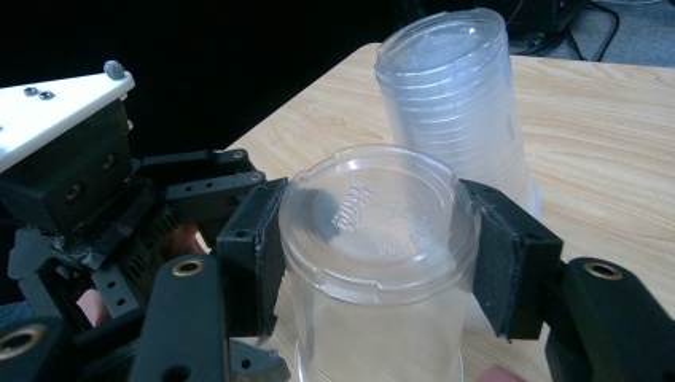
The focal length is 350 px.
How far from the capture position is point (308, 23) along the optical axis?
1.15m

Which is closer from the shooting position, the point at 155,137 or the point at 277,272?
the point at 277,272

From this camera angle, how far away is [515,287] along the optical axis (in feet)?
0.25

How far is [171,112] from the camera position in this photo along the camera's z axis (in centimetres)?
95.5

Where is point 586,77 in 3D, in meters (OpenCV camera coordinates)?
(0.262, -0.120, 0.358)

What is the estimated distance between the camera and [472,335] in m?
0.23

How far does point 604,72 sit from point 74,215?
0.46m

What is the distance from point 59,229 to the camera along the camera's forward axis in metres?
0.14

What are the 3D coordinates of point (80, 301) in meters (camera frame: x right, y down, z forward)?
(-0.107, 0.046, 0.143)

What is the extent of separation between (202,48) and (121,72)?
931mm

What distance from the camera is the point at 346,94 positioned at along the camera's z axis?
525 mm

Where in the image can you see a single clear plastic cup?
(379, 263)

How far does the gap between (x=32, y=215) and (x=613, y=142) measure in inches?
15.33

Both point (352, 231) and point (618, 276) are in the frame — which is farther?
point (352, 231)

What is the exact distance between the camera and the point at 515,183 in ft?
0.50

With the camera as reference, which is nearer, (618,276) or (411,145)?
(618,276)

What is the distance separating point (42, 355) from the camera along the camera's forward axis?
53 millimetres
